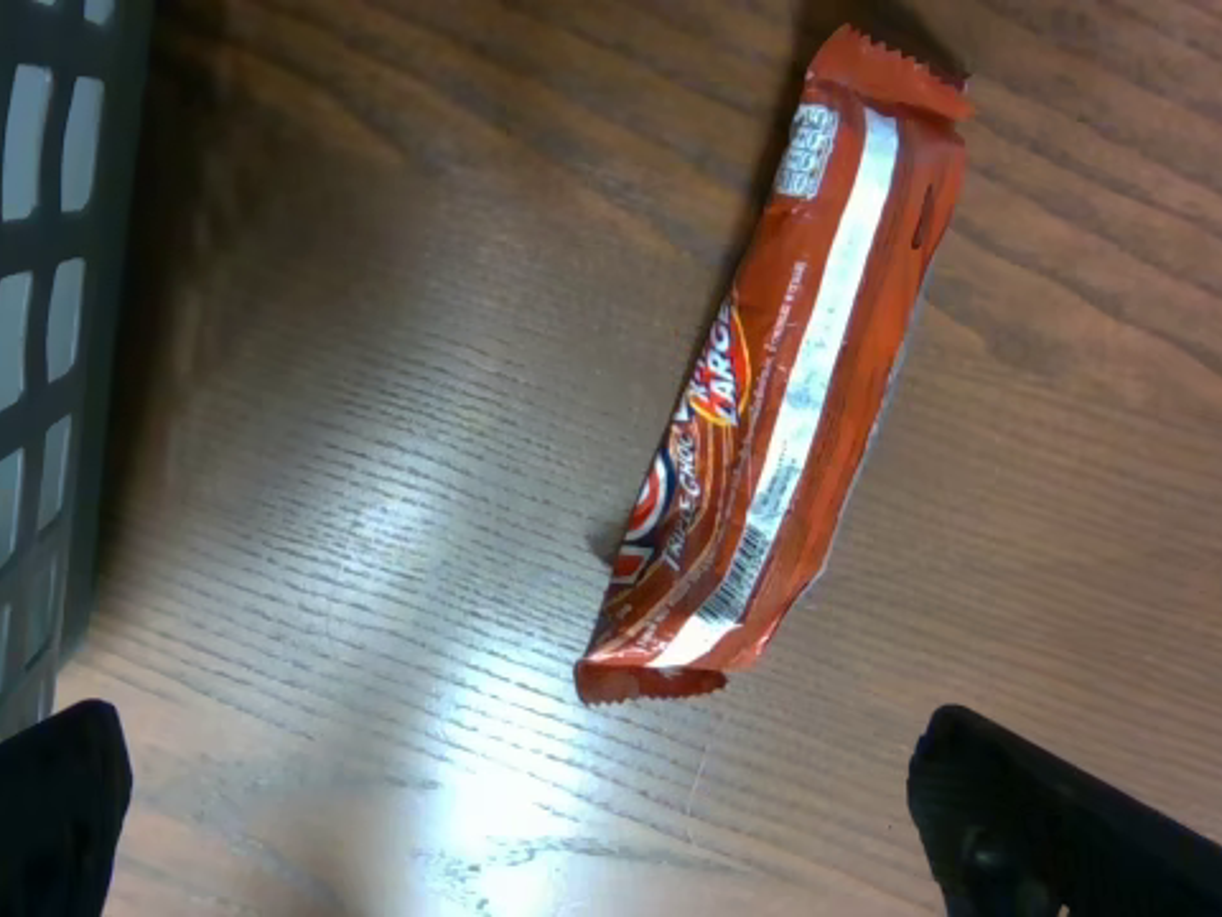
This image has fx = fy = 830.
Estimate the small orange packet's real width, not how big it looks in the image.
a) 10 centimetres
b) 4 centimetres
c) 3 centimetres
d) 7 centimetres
b

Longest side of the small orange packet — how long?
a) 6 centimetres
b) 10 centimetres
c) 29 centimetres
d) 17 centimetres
d

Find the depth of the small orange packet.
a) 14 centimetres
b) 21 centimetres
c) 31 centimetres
b

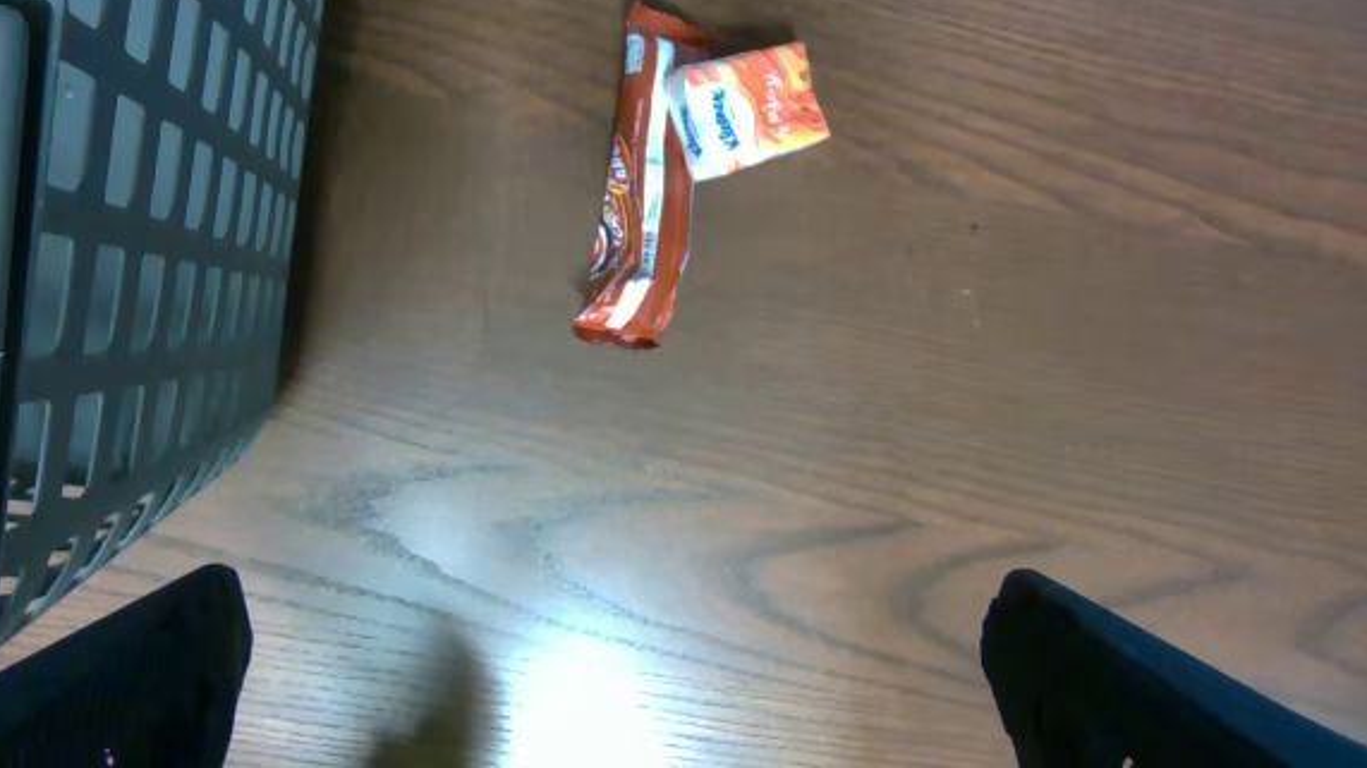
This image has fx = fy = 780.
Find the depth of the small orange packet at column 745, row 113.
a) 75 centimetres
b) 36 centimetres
b

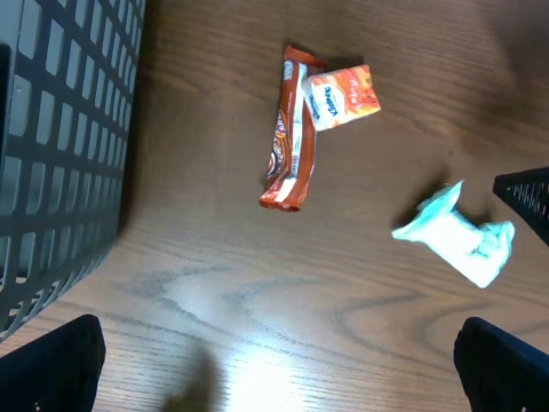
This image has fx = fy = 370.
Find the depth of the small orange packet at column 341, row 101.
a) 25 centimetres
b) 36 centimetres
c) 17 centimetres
b

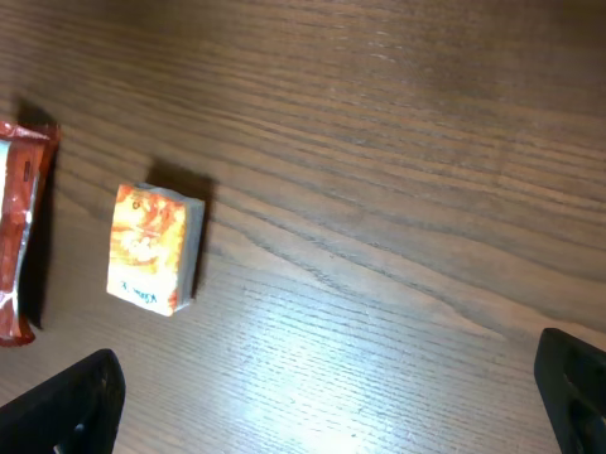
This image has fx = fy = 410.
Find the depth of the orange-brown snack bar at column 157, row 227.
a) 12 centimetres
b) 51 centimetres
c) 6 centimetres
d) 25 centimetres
d

